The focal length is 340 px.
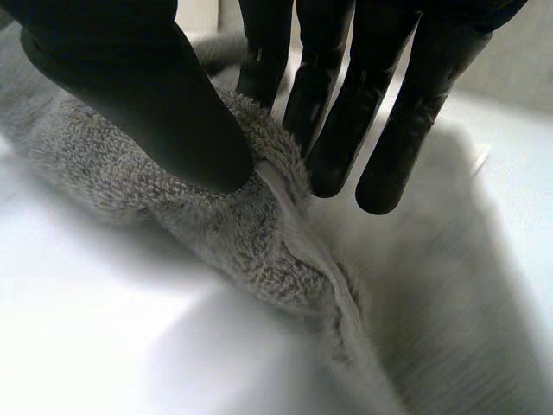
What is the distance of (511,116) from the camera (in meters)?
0.579

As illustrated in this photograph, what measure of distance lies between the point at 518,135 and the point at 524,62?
13.1 centimetres

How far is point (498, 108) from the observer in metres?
0.587

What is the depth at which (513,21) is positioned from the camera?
0.537 m

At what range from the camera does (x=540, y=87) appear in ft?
1.778

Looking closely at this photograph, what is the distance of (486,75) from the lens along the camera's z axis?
0.583 m

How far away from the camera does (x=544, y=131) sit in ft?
1.818

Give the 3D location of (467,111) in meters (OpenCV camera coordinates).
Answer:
(0.334, -0.160, 0.584)

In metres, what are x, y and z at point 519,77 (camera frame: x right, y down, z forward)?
(0.405, -0.209, 0.554)

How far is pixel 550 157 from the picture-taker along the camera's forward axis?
1.436 feet

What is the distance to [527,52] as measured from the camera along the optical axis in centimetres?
53.8

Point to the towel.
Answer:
[216, 226]
